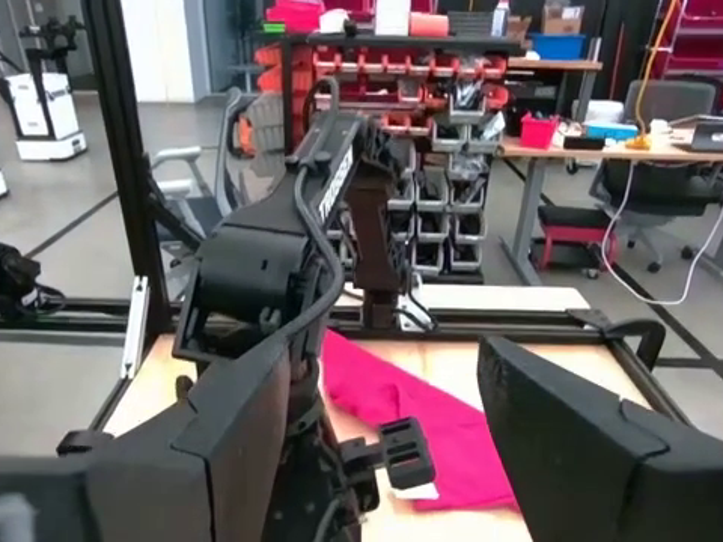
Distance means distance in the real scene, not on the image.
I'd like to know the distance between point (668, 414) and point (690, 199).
Estimated: 258.9cm.

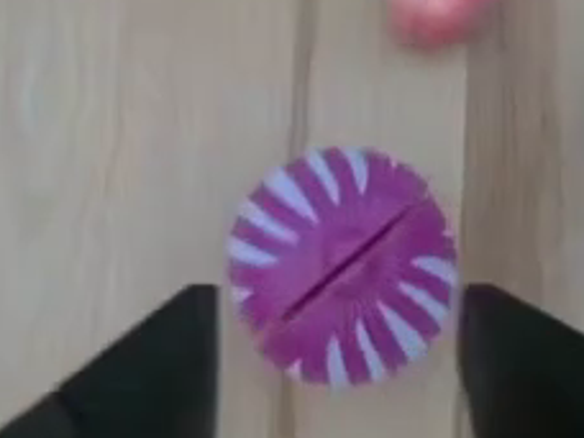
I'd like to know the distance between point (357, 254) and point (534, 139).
Estimated: 7.2cm.

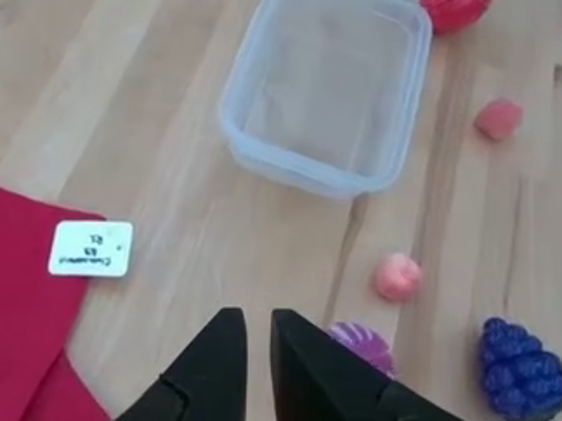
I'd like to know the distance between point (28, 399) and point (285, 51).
Estimated: 31.2cm.

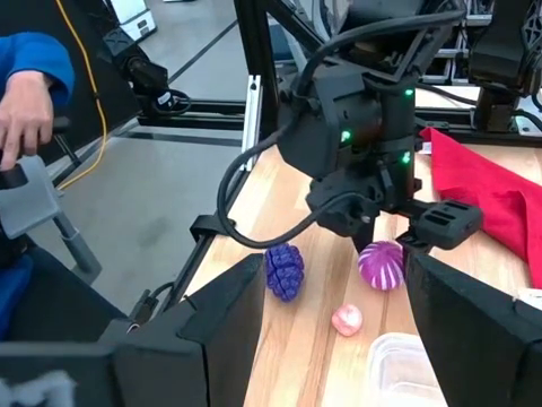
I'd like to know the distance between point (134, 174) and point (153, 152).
Estimated: 21.3cm.

